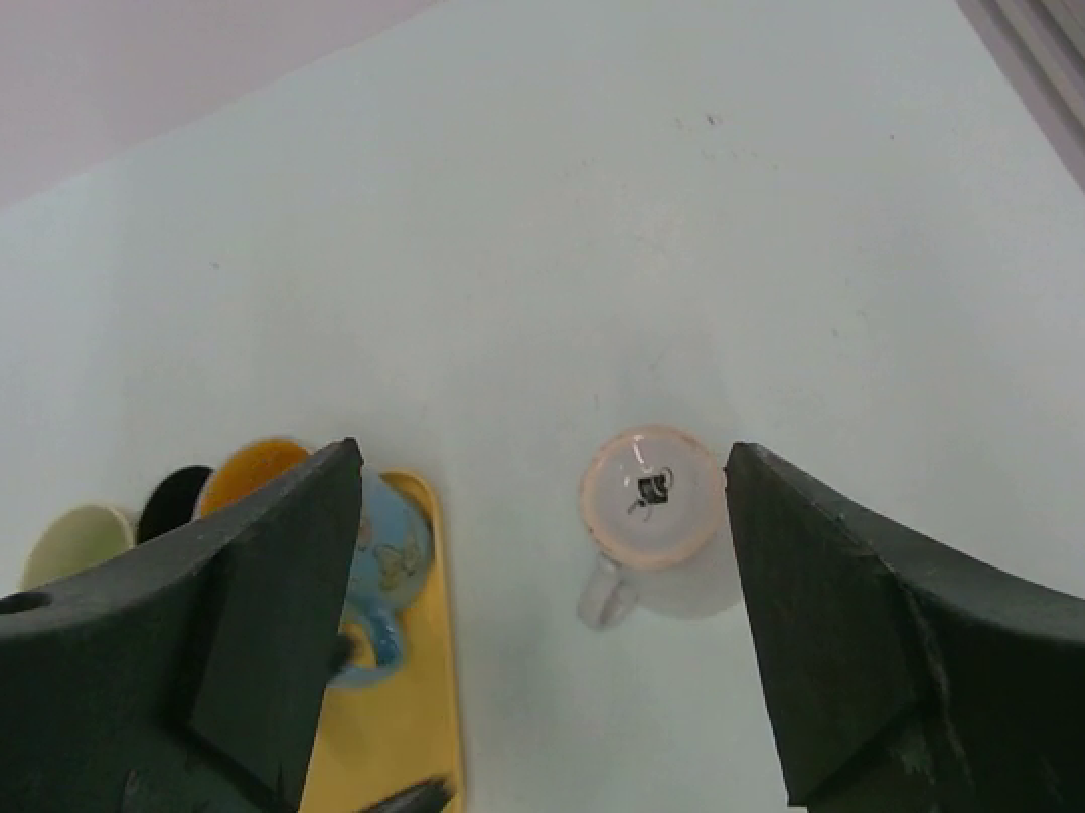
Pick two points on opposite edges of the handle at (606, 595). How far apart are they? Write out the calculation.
Real size ≈ 2.8 cm
Edge pixels: (586, 587), (633, 606)
Size in the image = √((633 - 586)² + (606 - 587)²) = 51 px
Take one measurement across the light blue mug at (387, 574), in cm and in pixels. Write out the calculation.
Real size ≈ 10.2 cm
Edge pixels: (371, 683), (400, 494)
Size in the image = √((400 - 371)² + (683 - 494)²) = 191 px
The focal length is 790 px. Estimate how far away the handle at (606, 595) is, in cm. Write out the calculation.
Depth = focal length × real size / size in the image = 790 × 2.8 / 51 = 43.4 cm
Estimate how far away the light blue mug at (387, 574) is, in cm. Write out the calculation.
Depth = focal length × real size / size in the image = 790 × 10.2 / 191 = 42.2 cm
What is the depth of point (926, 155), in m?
0.469
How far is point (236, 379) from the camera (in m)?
0.590
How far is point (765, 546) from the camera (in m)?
0.124
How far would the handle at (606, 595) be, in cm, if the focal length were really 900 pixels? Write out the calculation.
Depth = focal length × real size / size in the image = 900 × 2.8 / 51 = 49.4 cm
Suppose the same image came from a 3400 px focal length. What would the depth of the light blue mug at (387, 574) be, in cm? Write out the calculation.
Depth = focal length × real size / size in the image = 3400 × 10.2 / 191 = 181.6 cm
